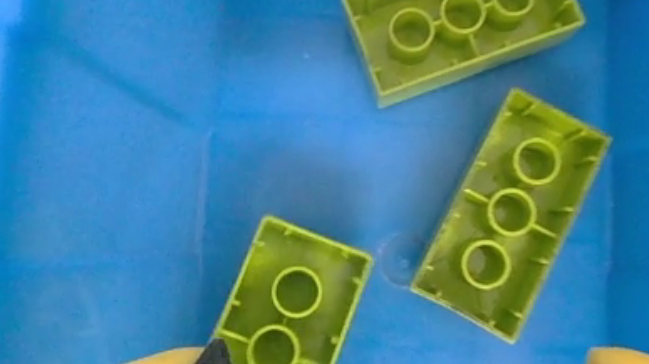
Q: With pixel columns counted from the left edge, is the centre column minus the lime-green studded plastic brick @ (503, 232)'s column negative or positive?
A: negative
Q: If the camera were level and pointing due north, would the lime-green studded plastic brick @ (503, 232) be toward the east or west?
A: east
